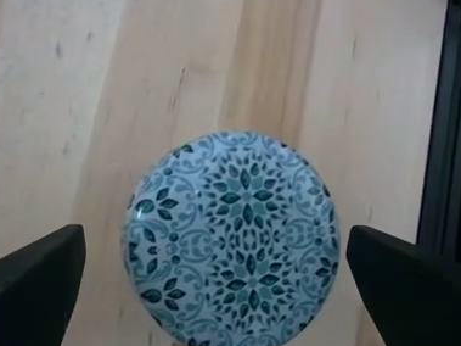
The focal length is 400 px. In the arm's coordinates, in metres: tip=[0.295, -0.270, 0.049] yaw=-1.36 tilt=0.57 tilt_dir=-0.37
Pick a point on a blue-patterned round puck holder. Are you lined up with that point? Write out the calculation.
Blue-patterned round puck holder: at (235, 243)
Going straight down, the gripper lands at: (219, 241)
Offset right in the picture ≈ 0.000 m
Offset up in the picture ≈ 0.001 m
Picture right, in the arm's axes = (cos(yaw), sin(yaw)) = (cos(-1.36), sin(-1.36)) = (0.209, -0.978)
Picture up, in the arm's axes = (-sin(yaw), cos(yaw)) = (0.978, 0.209)
Move = offset right · picture right + offset up · picture up = 0.000 · (0.209, -0.978) + 0.001 · (0.978, 0.209) = (0.001, 0.000) m
Goal = tip + move = (0.295, -0.270) + (0.001, 0.000) = (0.296, -0.270) m
Length of the move = √(0.001² + 0.000²) = 0.001 m
Lined up (within 0.02 m)? 0.001 < 0.02, so yes
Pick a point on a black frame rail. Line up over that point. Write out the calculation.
Black frame rail: at (454, 110)
Going straight down, the gripper lands at: (219, 241)
Offset right in the picture ≈ 0.122 m
Offset up in the picture ≈ 0.055 m
Picture right, in the arm's axes = (cos(yaw), sin(yaw)) = (cos(-1.36), sin(-1.36)) = (0.209, -0.978)
Picture up, in the arm's axes = (-sin(yaw), cos(yaw)) = (0.978, 0.209)
Move = offset right · picture right + offset up · picture up = 0.122 · (0.209, -0.978) + 0.055 · (0.978, 0.209) = (0.079, -0.108) m
Goal = tip + move = (0.295, -0.270) + (0.079, -0.108) = (0.374, -0.378) m
Length of the move = √(0.079² + (-0.108)²) = 0.134 m
Lined up to begin with (within 0.02 m)? 0.134 ≥ 0.02, so no
